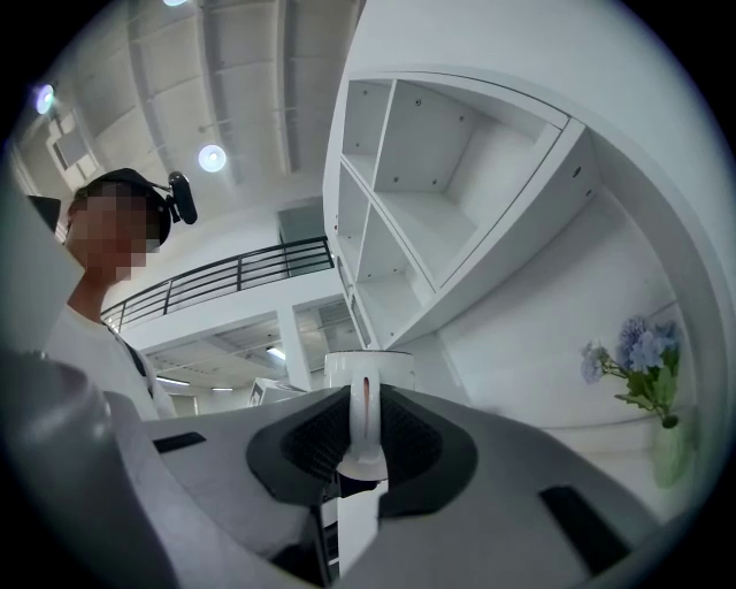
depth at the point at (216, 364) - 11.0 ft
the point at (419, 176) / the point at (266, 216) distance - 13.8 ft
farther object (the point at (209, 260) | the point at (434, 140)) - The point at (209, 260)
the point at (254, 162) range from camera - 8.7 ft
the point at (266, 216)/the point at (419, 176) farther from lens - The point at (266, 216)
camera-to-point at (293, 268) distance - 9.2 ft
